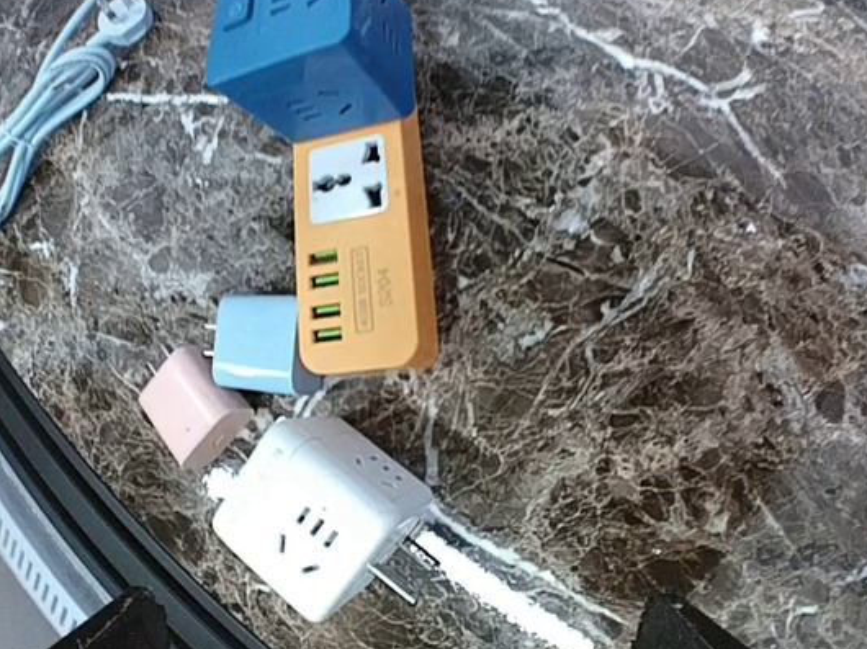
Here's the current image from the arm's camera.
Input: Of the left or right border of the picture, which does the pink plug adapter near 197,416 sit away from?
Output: right
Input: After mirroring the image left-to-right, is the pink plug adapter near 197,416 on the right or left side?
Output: right
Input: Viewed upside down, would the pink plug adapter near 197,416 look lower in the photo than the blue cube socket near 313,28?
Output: no
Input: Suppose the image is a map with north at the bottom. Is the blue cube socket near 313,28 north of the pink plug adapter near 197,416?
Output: no
